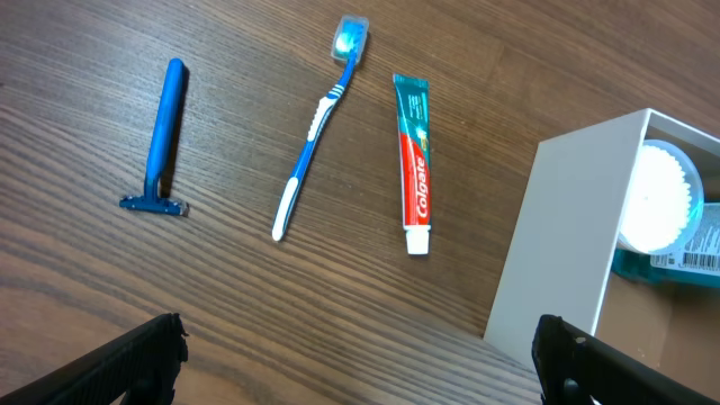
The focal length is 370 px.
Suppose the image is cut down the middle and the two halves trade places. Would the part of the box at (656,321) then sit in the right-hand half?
no

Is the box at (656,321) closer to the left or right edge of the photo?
right

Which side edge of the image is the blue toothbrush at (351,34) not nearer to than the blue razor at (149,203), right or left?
left

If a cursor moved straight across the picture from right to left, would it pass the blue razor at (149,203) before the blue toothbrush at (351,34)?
no

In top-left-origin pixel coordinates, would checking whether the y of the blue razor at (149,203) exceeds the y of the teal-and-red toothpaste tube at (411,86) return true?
yes

